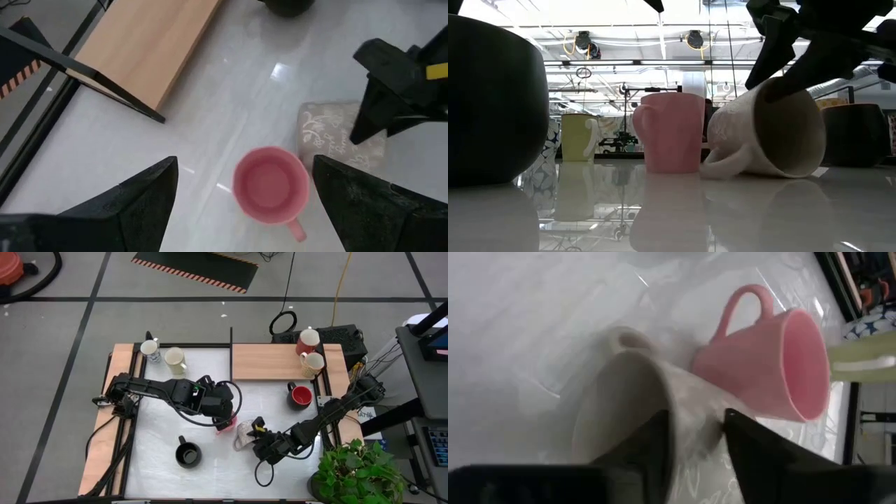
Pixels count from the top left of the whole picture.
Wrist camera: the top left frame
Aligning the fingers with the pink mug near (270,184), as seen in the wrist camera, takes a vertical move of 0.123 m down.
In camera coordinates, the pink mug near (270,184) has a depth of 0.309 m.
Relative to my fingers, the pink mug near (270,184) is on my right.
